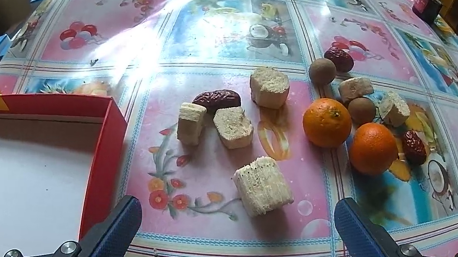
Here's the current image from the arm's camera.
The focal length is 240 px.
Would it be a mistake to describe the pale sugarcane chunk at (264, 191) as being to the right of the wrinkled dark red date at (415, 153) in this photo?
yes
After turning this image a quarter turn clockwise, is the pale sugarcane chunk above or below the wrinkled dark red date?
above
